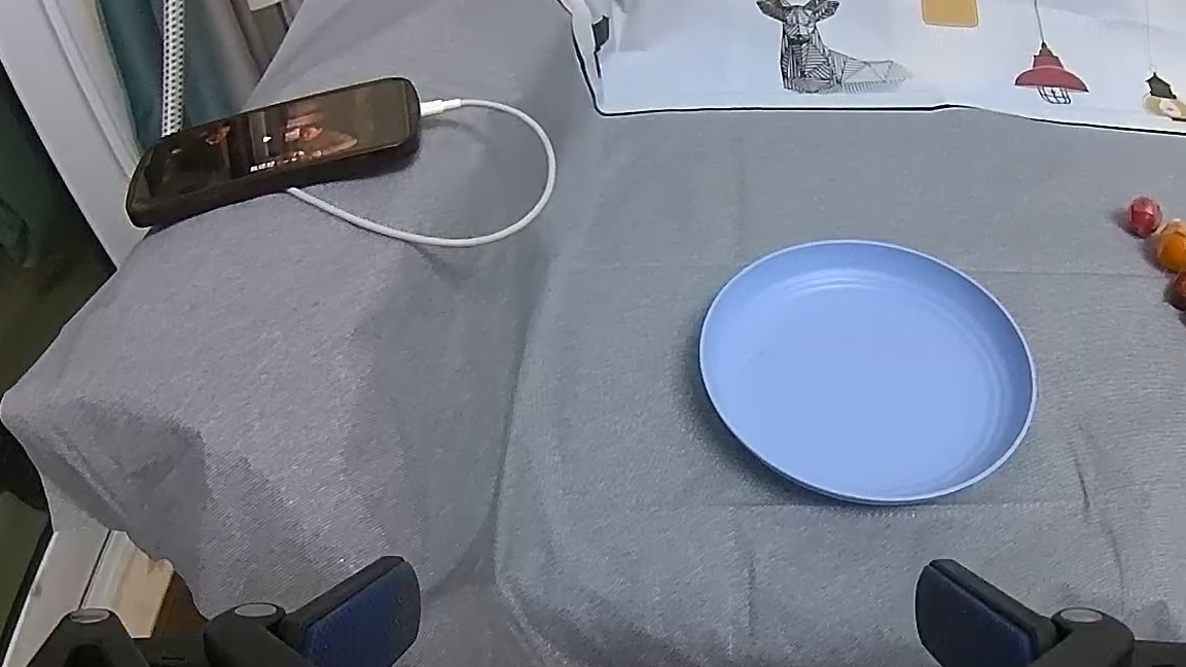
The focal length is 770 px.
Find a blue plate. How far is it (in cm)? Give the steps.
Pixel: (863, 369)
Edge pixels: (707, 315), (1026, 428)
Span in the image = √((1026 − 707)² + (428 − 315)²) = 338 px
True span ≈ 19.8 cm
Distance = focal length × true span ÷ span in the image = 770 × 19.8 ÷ 338 = 45.1 cm
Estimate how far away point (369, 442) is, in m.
0.29
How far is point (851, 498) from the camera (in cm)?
38.2
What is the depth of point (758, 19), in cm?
68.5
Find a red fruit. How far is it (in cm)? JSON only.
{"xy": [1144, 220], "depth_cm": 50.7}
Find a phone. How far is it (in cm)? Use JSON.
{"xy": [349, 132], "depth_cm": 35.1}
